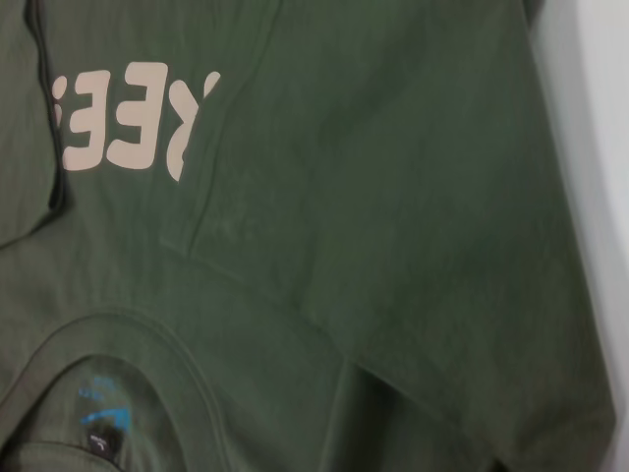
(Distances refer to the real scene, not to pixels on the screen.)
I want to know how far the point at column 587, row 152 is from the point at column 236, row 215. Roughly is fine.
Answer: ~0.14 m
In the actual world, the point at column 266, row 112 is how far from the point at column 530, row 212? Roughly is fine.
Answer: ~0.12 m
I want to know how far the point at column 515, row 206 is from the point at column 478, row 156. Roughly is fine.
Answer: ~0.02 m
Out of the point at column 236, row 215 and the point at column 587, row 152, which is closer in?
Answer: the point at column 587, row 152
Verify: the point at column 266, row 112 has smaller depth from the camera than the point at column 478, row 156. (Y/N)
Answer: N
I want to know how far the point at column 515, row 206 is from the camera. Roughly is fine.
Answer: ~0.18 m
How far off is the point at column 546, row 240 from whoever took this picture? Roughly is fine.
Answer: ~0.18 m
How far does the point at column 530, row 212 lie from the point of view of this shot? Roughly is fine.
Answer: ~0.18 m
